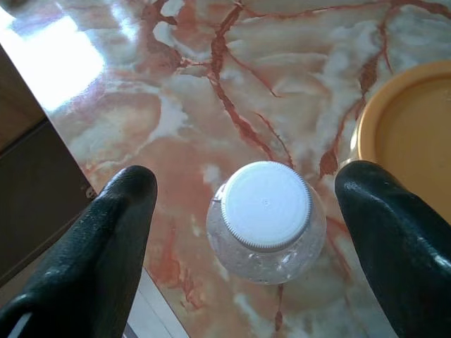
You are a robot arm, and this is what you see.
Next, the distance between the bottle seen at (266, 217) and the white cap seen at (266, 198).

Approximately 0.6 cm.

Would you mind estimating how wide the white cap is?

Approximately 2.8 cm.

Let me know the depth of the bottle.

Approximately 9.0 cm.

